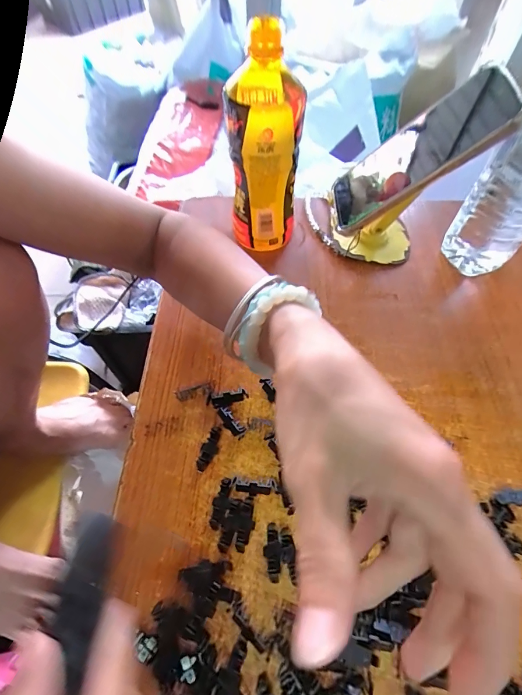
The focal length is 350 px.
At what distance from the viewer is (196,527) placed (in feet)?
0.85

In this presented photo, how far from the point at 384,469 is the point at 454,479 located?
22 mm

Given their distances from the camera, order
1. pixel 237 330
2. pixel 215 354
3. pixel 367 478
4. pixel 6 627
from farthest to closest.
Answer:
pixel 6 627 > pixel 215 354 > pixel 237 330 > pixel 367 478

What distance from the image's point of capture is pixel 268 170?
323mm

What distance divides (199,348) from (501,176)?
0.31 m

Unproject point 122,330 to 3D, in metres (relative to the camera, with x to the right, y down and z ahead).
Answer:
(-0.276, -0.034, 0.703)

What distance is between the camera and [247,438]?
0.29 m

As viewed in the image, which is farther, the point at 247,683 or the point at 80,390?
the point at 80,390

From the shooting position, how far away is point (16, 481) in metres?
0.46

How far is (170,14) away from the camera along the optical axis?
1.09 metres

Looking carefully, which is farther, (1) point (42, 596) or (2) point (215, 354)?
(1) point (42, 596)

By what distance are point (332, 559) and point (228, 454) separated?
18.0 cm

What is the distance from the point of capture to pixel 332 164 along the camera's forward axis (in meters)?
0.66

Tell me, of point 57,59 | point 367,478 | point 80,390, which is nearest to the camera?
point 367,478

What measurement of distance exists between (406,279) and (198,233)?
0.800ft

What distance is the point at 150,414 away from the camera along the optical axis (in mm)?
304

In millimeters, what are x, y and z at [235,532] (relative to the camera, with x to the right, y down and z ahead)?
(-18, 134, 255)

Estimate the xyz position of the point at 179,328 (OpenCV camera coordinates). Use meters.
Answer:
(-0.081, -0.019, 0.349)

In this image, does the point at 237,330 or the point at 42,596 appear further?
the point at 42,596

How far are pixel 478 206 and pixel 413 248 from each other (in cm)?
7.5

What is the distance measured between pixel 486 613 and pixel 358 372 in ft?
0.28

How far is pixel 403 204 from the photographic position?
0.34 m

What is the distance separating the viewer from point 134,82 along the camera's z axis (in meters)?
1.05
